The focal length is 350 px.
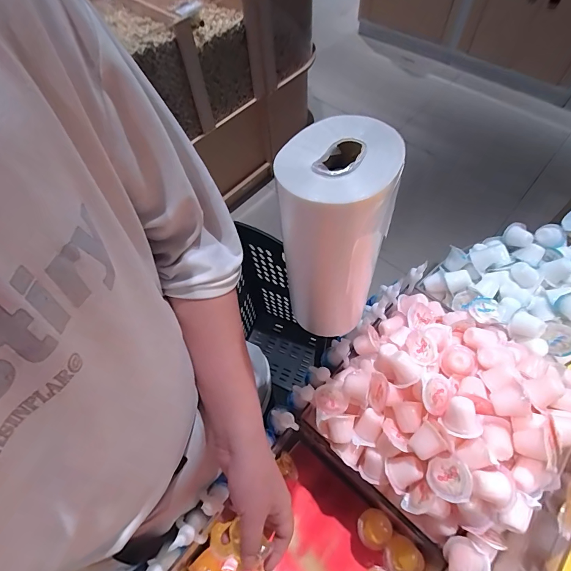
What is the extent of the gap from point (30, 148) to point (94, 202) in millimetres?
53

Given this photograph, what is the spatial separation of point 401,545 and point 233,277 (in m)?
0.428

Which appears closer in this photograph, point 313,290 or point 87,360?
point 87,360

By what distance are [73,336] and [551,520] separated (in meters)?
0.506

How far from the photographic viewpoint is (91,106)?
24.0 cm

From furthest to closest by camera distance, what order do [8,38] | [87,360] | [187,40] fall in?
[187,40]
[87,360]
[8,38]

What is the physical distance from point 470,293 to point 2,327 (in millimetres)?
614

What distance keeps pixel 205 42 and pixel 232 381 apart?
140.5cm

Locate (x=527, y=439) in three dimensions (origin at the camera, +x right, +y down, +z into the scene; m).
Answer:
(0.276, 0.176, 0.404)

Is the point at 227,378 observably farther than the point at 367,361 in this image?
No

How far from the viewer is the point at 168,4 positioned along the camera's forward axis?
60.18 inches

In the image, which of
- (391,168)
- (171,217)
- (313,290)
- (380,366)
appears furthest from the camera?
(380,366)

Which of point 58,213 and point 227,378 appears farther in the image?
point 227,378

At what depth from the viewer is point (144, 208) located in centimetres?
32.0

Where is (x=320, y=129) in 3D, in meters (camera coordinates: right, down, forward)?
(0.030, -0.132, 0.299)

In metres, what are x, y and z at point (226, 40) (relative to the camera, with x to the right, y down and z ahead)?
(-0.225, -0.936, 1.353)

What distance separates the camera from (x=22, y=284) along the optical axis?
7.70 inches

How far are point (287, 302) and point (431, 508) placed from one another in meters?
0.999

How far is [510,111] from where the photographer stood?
2329 mm

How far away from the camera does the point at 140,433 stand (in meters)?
0.289

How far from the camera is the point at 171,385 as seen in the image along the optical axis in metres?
0.329

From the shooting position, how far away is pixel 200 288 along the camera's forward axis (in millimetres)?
373

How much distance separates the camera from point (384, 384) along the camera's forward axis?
48.7 cm
